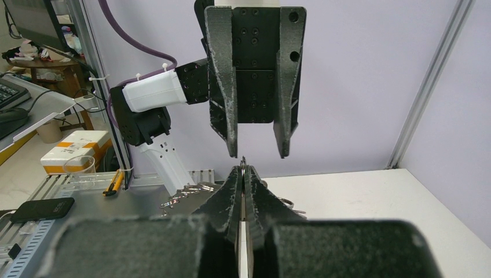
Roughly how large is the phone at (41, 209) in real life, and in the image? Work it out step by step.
Real span ≈ 15.6 cm
Edge pixels: (14, 212), (70, 207)
Apparent span = √((70 − 14)² + (212 − 207)²) = 56 px
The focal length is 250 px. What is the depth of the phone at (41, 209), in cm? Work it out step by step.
Depth = focal length × real span ÷ apparent span = 250 × 15.6 ÷ 56 = 69.6 cm
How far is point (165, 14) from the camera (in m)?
0.62
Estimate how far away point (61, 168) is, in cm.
116.4
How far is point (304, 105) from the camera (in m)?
0.81
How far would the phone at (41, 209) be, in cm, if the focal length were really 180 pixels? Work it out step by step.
Depth = focal length × real span ÷ apparent span = 180 × 15.6 ÷ 56 = 50.1 cm
